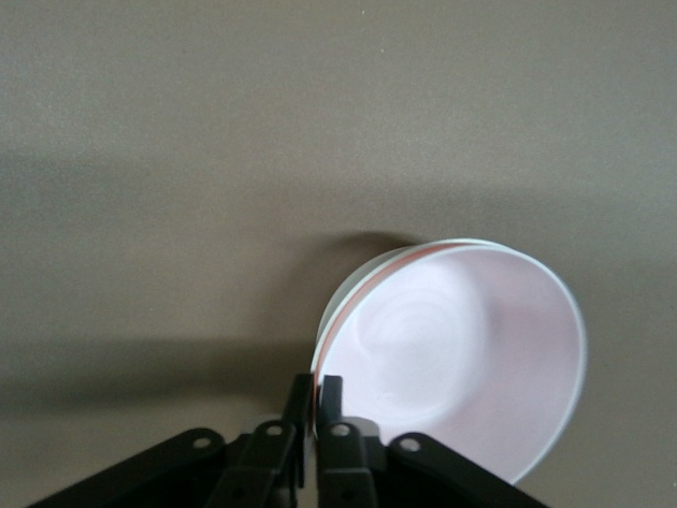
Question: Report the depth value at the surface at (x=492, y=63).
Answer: Roughly 19.6 centimetres.

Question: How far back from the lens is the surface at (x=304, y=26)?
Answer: Looks like 17.5 centimetres.

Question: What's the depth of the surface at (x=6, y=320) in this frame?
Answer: About 16.8 centimetres.

